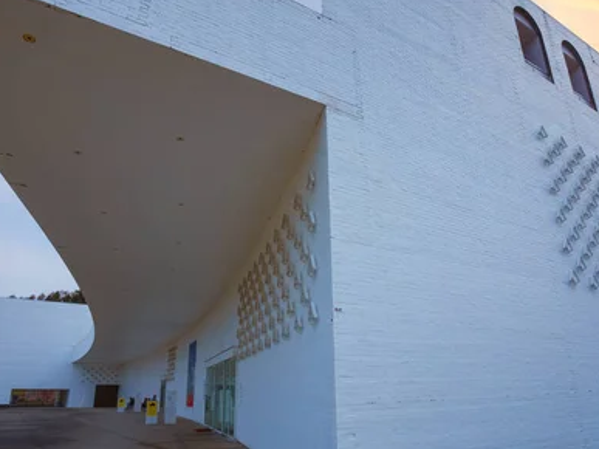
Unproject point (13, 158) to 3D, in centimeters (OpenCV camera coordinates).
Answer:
(-427, -98, 639)

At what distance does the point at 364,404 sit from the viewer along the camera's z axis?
469cm

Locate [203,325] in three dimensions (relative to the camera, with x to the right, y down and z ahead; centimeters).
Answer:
(-371, 392, 1638)

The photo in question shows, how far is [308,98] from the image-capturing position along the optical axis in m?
5.39

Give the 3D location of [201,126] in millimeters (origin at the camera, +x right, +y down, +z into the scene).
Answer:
(-1296, -1305, 5646)

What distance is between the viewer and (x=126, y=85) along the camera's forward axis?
497cm

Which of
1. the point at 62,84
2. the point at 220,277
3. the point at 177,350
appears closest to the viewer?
the point at 62,84

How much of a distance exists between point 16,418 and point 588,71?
74.7 ft

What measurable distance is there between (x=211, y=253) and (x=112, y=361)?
2424 cm

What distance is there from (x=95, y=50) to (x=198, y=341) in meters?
13.7

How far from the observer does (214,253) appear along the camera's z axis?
10139 mm

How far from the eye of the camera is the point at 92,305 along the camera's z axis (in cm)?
1523

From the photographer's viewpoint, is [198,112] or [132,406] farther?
[132,406]

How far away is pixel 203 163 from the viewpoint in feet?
21.2

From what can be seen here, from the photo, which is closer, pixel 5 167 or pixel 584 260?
pixel 5 167

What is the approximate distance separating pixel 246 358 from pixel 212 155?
5.04 metres

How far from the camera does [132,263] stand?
35.9 feet

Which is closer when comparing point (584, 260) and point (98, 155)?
point (98, 155)

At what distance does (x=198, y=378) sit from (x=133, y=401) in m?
14.8

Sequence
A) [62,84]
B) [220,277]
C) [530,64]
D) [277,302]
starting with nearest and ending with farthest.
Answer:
[62,84], [277,302], [530,64], [220,277]

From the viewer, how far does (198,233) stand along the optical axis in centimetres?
899

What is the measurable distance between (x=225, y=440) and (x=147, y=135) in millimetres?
7786

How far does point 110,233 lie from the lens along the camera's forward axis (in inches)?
359
